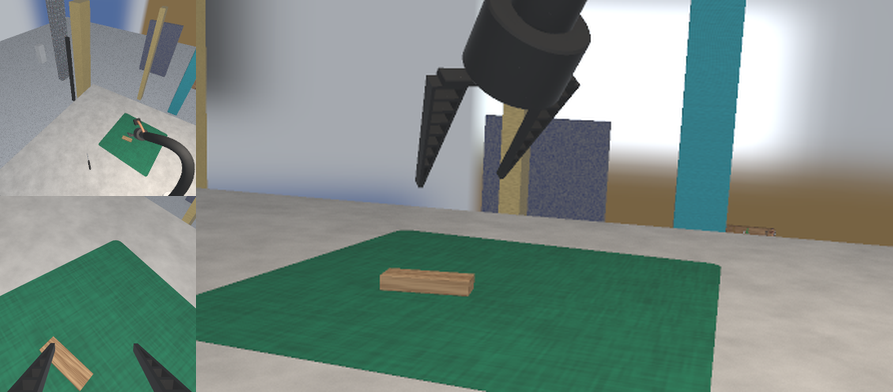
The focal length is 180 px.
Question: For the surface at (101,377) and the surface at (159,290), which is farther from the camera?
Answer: The surface at (159,290)

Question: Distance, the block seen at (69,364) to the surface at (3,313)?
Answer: 12.6 centimetres

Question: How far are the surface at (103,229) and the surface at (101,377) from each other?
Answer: 29.6 centimetres

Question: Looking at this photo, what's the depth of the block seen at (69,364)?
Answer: 22.2 centimetres

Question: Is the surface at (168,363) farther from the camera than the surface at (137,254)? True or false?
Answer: False

